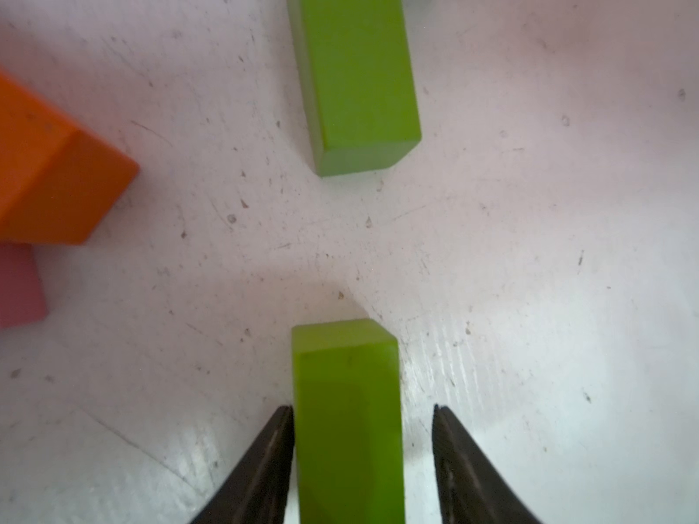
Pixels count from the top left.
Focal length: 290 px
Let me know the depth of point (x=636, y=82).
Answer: Measured from the camera, point (x=636, y=82) is 13.4 cm away.
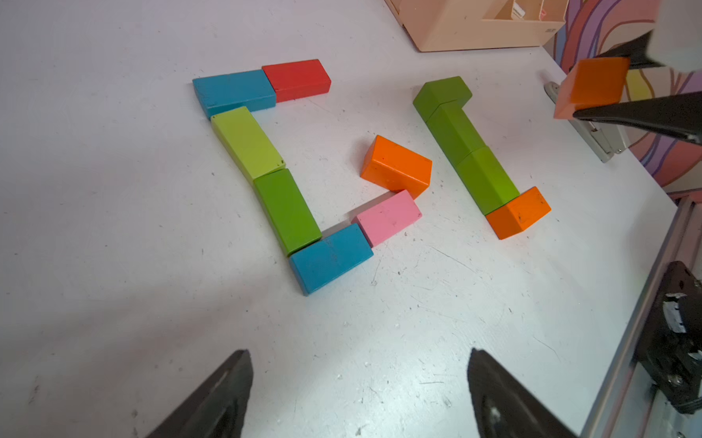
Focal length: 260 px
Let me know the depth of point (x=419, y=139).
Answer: Measured from the camera, point (x=419, y=139) is 29.8 cm away.
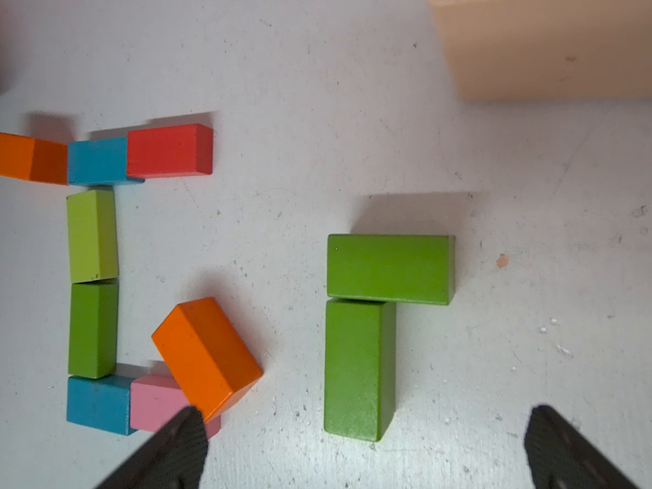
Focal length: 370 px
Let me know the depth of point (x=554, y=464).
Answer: Measured from the camera, point (x=554, y=464) is 8.0 cm away.
